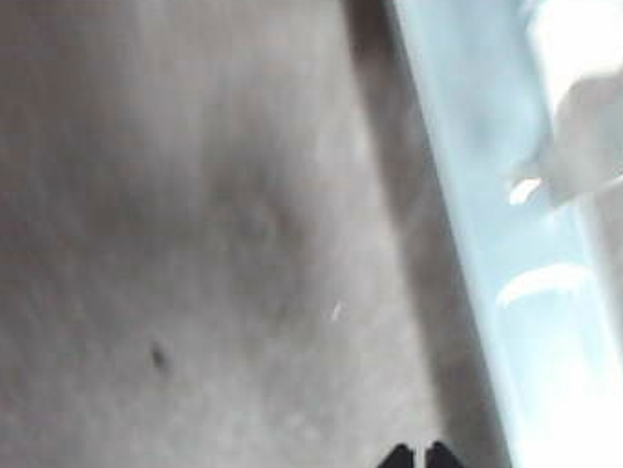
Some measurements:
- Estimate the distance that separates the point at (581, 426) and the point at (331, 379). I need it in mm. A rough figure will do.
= 60
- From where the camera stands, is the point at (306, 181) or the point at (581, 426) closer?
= point at (581, 426)
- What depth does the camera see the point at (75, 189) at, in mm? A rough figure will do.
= 191
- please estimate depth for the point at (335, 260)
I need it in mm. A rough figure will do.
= 203
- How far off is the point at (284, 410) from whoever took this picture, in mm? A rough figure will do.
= 194
